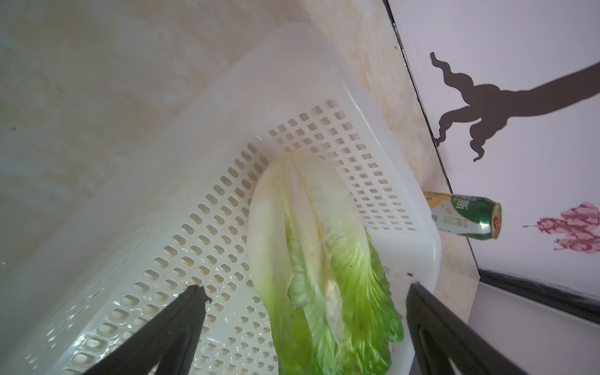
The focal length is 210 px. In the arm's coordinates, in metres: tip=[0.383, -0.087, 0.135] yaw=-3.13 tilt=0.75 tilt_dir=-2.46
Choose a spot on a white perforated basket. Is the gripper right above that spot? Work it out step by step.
White perforated basket: pixel (211, 227)
Spot straight below the gripper: (224, 235)
Gap right in the picture ~ -0.011 m
Gap up in the picture ~ 0.008 m
Picture right, in the arm's axes = (cos(yaw), sin(yaw)) = (cos(-3.13), sin(-3.13)) = (-1.000, -0.012)
Picture up, in the arm's axes = (-sin(yaw), cos(yaw)) = (0.012, -1.000)
Move = gap right * picture right + gap up * picture up = -0.011 * (-1.000, -0.012) + 0.008 * (0.012, -1.000) = (0.011, -0.008) m
New position = tip + move = (0.383, -0.087) + (0.011, -0.008) = (0.394, -0.095) m
Distance to move = sqrt(0.011**2 + (-0.008)**2) = 0.014 m
Lined up (within 0.02 m)? 0.014 < 0.02, so yes
